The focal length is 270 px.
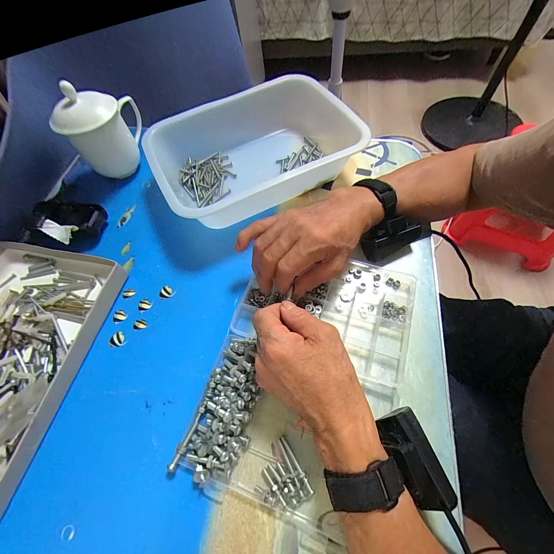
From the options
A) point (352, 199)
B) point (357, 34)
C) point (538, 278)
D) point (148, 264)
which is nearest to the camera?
point (352, 199)

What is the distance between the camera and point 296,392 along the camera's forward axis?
22.3 centimetres

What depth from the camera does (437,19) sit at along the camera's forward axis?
118.7 centimetres

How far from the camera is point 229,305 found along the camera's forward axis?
0.339 m

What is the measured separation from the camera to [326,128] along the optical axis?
0.509 m

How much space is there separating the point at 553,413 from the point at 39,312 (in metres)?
0.569

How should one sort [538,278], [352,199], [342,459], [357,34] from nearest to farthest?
[342,459], [352,199], [538,278], [357,34]

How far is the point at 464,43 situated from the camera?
1238 millimetres

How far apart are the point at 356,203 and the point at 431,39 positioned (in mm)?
1509

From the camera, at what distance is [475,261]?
2.935 ft

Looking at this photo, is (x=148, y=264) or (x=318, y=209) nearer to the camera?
(x=318, y=209)

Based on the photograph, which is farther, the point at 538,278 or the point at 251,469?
the point at 538,278

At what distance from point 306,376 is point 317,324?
0.153 ft

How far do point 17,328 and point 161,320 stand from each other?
0.168m

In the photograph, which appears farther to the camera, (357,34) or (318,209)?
(357,34)

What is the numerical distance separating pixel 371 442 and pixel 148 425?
0.221 metres

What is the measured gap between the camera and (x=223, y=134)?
0.496 metres

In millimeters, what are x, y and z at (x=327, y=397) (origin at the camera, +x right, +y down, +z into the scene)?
(40, 96, 216)

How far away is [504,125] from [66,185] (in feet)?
5.009

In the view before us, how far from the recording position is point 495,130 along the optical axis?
1.137 metres

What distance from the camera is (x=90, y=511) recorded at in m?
0.251

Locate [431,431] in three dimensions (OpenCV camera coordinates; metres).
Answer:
(0.149, 0.149, 0.261)

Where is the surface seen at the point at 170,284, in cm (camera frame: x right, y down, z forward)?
(-14.1, 1.0, 35.9)
